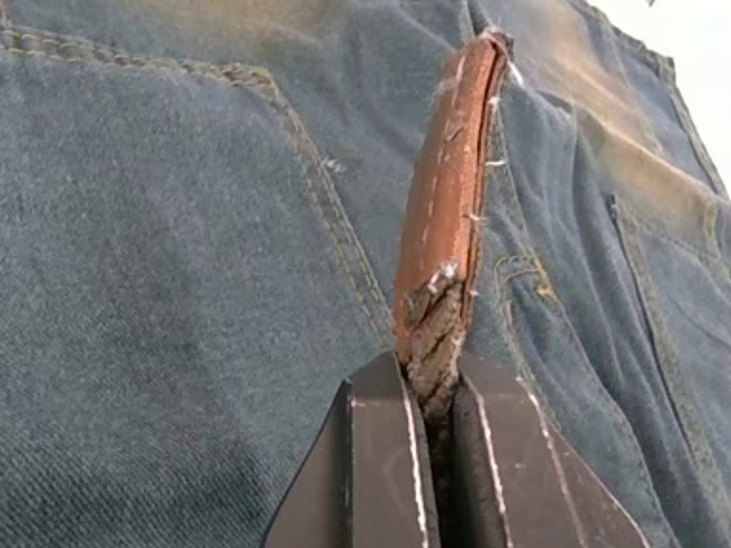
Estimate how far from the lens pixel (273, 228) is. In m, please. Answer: Approximately 0.206 metres.
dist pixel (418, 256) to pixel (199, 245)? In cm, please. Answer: 11.0 centimetres
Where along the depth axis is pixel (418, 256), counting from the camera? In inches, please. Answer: I'd estimate 3.4 inches.
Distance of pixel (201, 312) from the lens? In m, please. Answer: Estimated at 0.175 metres.
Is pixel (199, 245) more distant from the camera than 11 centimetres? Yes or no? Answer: yes
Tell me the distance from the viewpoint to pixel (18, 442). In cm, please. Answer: It's roughly 12.8 centimetres from the lens.
